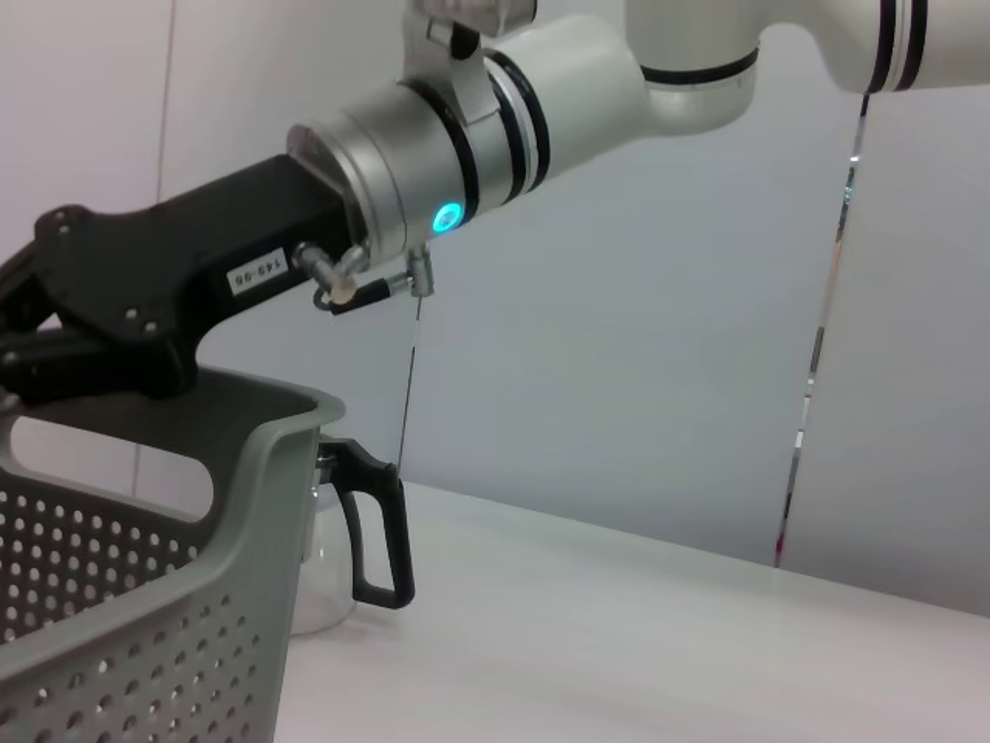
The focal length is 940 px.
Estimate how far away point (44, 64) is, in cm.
50.5
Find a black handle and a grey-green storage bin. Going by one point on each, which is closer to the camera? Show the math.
Black handle: at (351, 471), depth ≈ 58.7 cm
Grey-green storage bin: at (146, 618), depth ≈ 23.8 cm
Compare the depths: 23.8 < 58.7
Answer: grey-green storage bin
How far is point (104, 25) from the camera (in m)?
0.538
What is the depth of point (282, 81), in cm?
70.0
